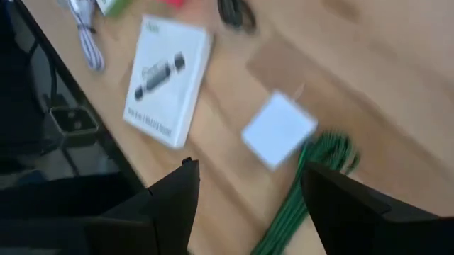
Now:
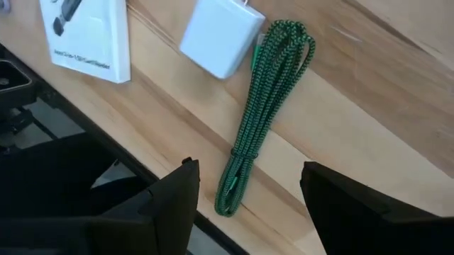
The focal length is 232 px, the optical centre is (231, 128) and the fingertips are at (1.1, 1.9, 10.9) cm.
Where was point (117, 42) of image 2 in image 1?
[184, 115]
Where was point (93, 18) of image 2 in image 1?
[171, 93]
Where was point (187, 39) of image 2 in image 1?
[252, 128]
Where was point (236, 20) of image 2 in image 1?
[295, 125]
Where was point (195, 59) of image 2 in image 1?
[252, 145]
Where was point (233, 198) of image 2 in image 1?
out of view
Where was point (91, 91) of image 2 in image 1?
[144, 147]
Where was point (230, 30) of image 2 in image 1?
[289, 131]
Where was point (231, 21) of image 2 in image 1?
[291, 124]
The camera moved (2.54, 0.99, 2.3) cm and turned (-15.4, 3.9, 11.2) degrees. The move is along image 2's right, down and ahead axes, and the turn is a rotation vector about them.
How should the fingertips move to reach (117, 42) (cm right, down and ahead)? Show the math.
In image 1: (184, 115)
Lens distortion: small
With the camera's turn undone = (184, 115) rotated by (15.4, -3.9, -11.2) degrees = (157, 61)
Disparity in x = 157 - 117 = 40 px
Pixels from centre = 157 - 231 = -74 px
Depth = (focal length * move right - pixels from centre * move ahead) / disparity = (232 * 2.54 - (-74) * 2.3) / 40 = (589.28 - (-170.2)) / 40 = 759.48 / 40 = 19.0 cm
Right of the camera: about -9.4 cm
Down from the camera: about -7.2 cm
Offset = (right, down, depth) - fingertips = (-9.4, -7.2, 19.0) - (1.1, 1.9, 10.9) = (-10.5, -9.1, 8.1) cm
Between the fingers? no
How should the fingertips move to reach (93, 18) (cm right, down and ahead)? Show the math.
In image 1: (171, 93)
Lens distortion: small
With the camera's turn undone = (171, 93) rotated by (15.4, -3.9, -11.2) degrees = (136, 39)
Disparity in x = 136 - 93 = 43 px
Pixels from centre = 136 - 231 = -95 px
Depth = (focal length * move right - pixels from centre * move ahead) / disparity = (232 * 2.54 - (-95) * 2.3) / 43 = (589.28 - (-218.5)) / 43 = 807.78 / 43 = 18.8 cm
Right of the camera: about -11.4 cm
Down from the camera: about -9.1 cm
Offset = (right, down, depth) - fingertips = (-11.4, -9.1, 18.8) - (1.1, 1.9, 10.9) = (-12.5, -11.0, 7.9) cm
Between the fingers? no
